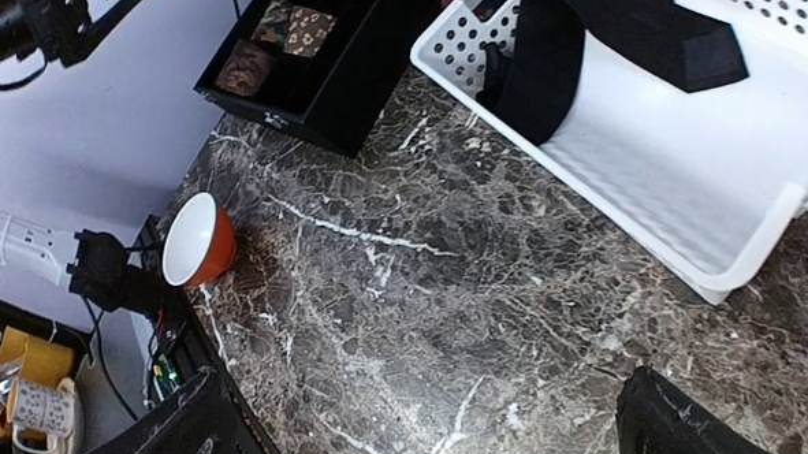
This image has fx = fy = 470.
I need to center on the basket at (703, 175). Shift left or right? Right
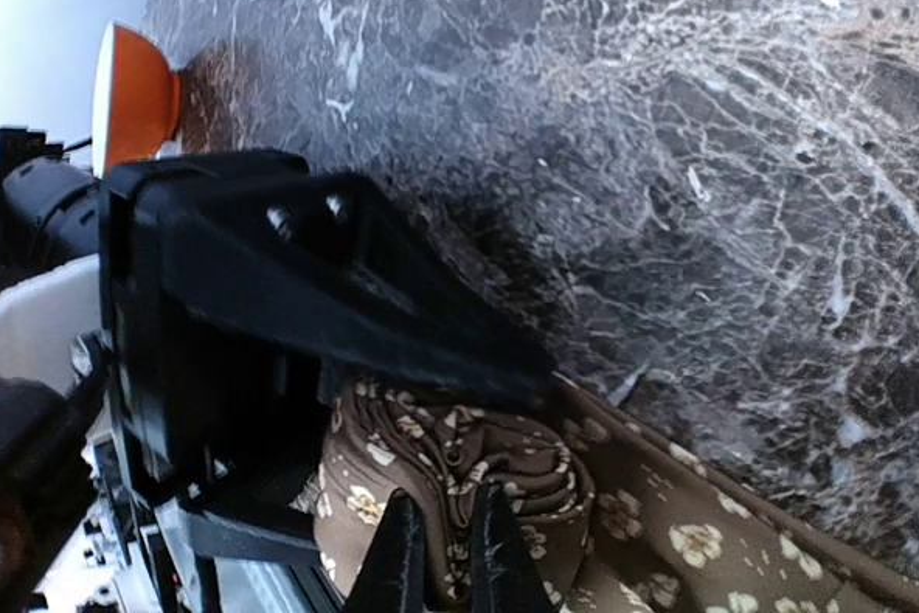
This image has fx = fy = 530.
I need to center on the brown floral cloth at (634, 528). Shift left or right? Right
